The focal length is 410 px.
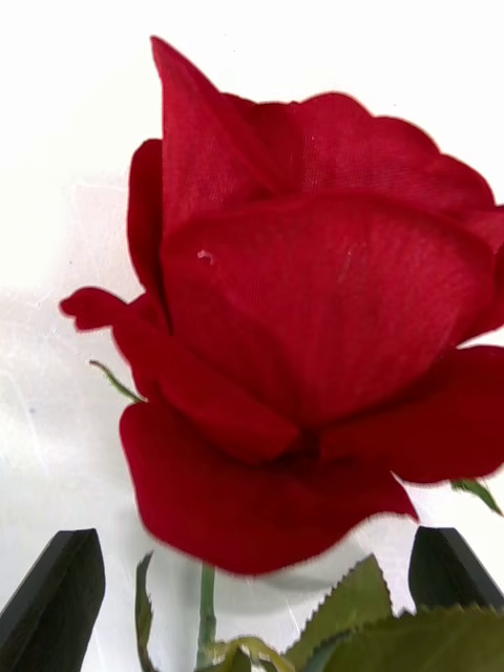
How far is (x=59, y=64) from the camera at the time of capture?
0.336ft

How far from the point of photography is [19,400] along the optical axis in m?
0.123

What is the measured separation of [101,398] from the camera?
0.122 m

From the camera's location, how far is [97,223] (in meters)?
0.111

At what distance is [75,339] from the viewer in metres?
0.118

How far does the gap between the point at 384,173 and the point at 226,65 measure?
4.7cm

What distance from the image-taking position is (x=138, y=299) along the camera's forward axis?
11.2 cm

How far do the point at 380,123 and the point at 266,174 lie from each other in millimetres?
32

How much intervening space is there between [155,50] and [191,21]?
0.036ft

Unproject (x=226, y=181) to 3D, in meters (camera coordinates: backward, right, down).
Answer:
(-0.099, -0.005, -0.038)

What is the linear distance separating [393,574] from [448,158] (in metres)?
0.125

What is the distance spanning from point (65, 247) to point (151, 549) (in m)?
0.097

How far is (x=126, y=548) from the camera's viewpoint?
0.133 m

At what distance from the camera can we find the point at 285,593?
134 millimetres

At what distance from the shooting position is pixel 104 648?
14.3 cm

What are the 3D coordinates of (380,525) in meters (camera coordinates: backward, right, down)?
(-0.128, 0.042, 0.059)

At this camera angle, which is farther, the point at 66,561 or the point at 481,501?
the point at 481,501

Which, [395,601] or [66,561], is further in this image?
[395,601]

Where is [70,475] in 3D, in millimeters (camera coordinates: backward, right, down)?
(-128, -55, 43)

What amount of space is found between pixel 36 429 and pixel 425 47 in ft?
0.485
